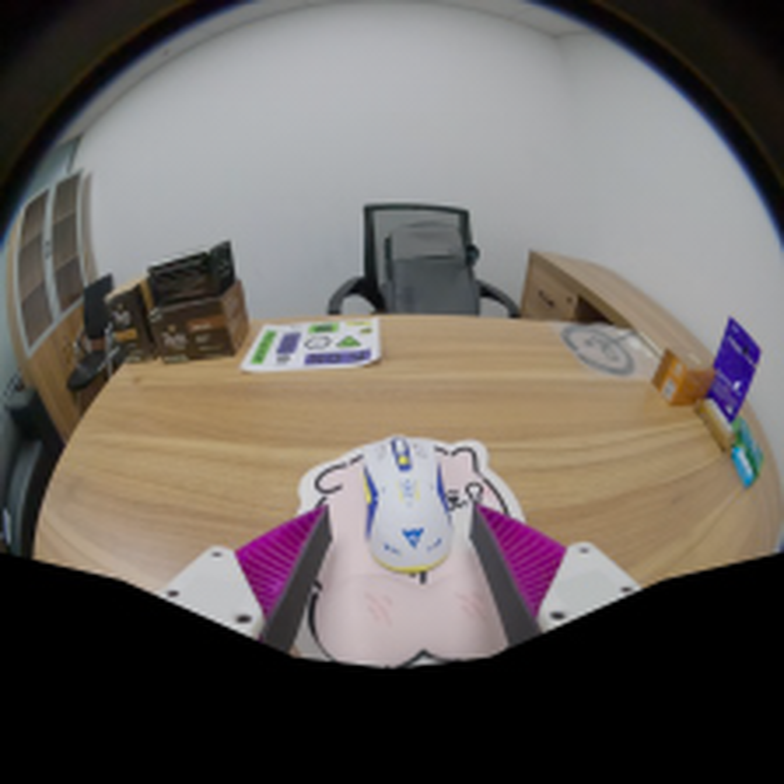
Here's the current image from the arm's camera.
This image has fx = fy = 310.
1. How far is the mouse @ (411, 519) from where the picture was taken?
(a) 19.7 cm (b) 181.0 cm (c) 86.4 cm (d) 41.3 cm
(a)
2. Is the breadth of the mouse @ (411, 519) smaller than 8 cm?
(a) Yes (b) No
(a)
